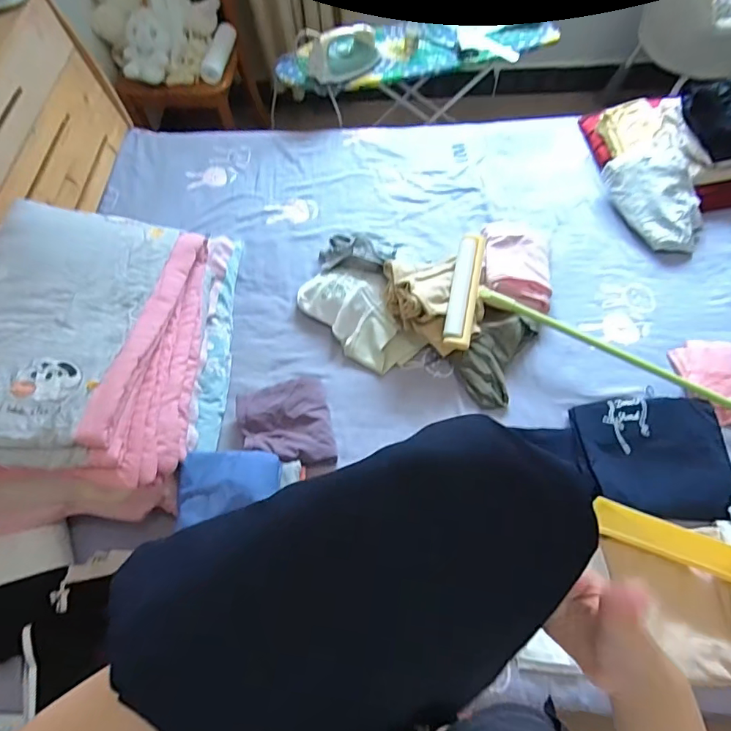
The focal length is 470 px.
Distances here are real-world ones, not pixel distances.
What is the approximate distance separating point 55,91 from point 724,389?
1.712 m

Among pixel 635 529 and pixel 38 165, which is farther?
pixel 38 165

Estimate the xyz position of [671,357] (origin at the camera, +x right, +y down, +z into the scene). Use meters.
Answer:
(0.681, -0.017, 1.036)

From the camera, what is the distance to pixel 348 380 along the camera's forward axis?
1087 millimetres

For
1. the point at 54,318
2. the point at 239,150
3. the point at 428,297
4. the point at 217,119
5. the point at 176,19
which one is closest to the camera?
the point at 54,318

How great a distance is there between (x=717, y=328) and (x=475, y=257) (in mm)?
579

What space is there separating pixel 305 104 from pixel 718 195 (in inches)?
62.04

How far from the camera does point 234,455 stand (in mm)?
893

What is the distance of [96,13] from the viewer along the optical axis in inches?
59.64

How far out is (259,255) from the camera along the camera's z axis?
125.0 centimetres

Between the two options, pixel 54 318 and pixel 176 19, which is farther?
pixel 176 19

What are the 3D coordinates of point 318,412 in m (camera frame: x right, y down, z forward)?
(-0.101, 0.102, 1.007)

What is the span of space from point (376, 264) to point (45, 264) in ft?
2.195

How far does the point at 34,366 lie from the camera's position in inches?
30.38

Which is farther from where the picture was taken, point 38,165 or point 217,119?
point 217,119

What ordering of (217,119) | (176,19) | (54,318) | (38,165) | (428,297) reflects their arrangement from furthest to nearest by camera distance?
(217,119) > (176,19) > (38,165) > (428,297) > (54,318)

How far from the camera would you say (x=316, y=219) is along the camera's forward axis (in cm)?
130.3

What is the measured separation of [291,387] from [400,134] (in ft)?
2.982

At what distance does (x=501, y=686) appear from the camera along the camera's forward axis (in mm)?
784

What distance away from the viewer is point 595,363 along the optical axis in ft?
3.377

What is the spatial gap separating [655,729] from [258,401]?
84.3 centimetres

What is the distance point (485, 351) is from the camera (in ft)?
3.365

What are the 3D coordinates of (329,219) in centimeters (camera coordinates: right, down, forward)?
(-10.1, -40.7, 129.8)
